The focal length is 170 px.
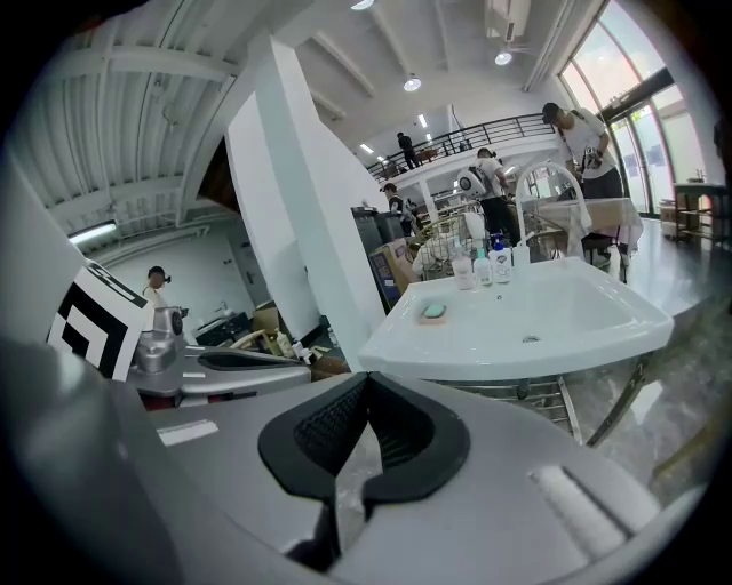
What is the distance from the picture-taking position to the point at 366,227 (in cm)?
137.9

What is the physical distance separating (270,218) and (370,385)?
178.3 centimetres

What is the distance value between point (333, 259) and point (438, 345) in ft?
1.783

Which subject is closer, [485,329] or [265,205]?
[485,329]

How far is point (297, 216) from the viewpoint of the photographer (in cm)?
74.6

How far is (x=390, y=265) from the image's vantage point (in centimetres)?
116.0

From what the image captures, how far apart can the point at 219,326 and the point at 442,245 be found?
1.851m

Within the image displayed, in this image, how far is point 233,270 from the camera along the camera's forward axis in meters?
3.388

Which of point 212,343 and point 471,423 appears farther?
point 212,343

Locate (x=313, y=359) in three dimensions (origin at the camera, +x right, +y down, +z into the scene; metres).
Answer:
(-0.448, 0.586, 1.368)

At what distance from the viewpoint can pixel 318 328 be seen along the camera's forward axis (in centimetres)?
175.6

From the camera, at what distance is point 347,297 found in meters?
0.796

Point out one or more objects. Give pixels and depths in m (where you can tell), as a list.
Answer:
- sink (572, 333)
- soap (434, 310): 0.592 m

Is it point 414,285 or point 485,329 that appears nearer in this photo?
point 485,329

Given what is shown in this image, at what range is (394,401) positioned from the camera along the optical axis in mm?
76

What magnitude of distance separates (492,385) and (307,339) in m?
1.662

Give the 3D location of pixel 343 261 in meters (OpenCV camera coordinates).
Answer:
(-0.105, -0.130, 0.761)

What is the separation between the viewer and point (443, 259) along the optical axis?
0.985 metres
